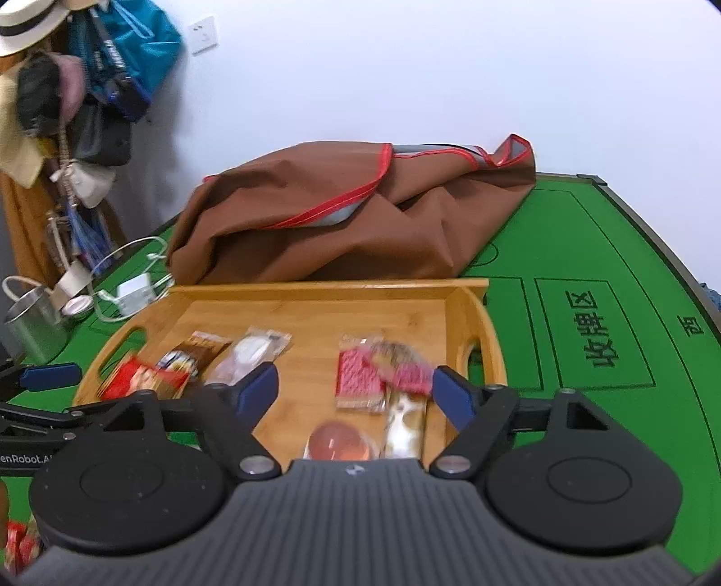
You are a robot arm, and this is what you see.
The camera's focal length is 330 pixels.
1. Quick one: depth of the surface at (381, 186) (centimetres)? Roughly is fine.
Approximately 37 centimetres.
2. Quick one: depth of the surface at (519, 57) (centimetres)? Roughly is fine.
It's about 51 centimetres away.
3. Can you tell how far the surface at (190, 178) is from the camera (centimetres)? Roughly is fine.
About 89 centimetres.
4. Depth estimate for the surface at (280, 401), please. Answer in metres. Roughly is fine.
It's roughly 0.24 metres from the lens.
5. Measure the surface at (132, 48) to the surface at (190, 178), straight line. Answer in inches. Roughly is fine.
About 18 inches, straight-line.
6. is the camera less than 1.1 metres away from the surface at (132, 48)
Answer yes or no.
yes
